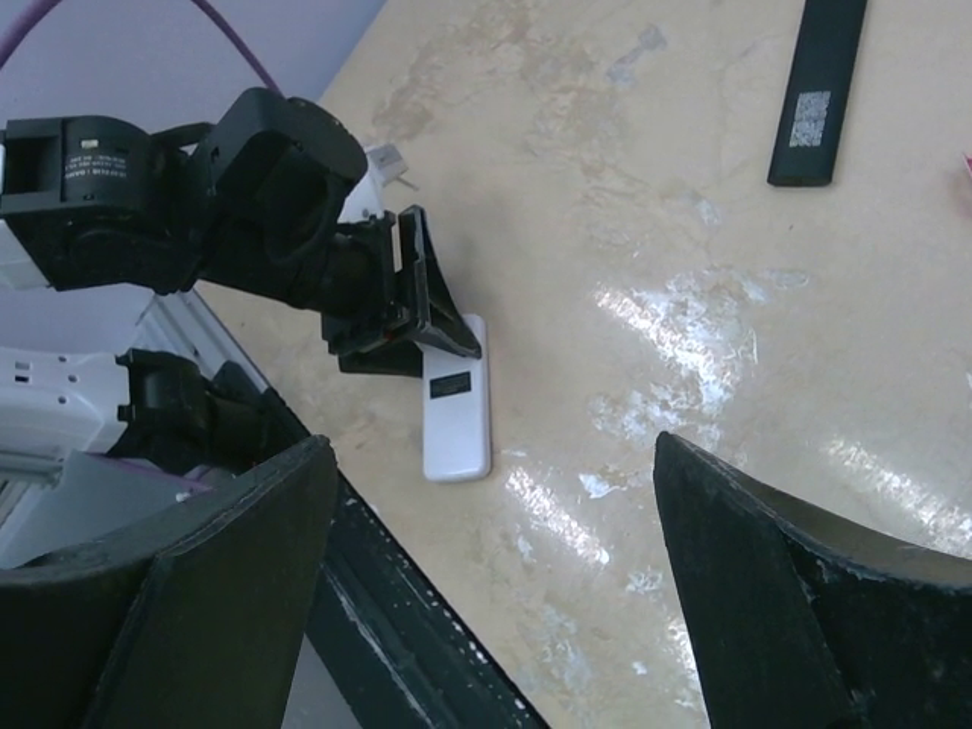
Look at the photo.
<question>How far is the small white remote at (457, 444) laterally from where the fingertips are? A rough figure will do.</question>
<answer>Close to 3cm to the left.</answer>
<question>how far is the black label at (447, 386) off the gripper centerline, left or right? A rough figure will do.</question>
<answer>I'd say 4cm to the left.</answer>
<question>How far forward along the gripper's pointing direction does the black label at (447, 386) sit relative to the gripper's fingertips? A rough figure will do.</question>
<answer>21cm from the fingertips.</answer>
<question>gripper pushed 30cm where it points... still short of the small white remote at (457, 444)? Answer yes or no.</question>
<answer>No</answer>
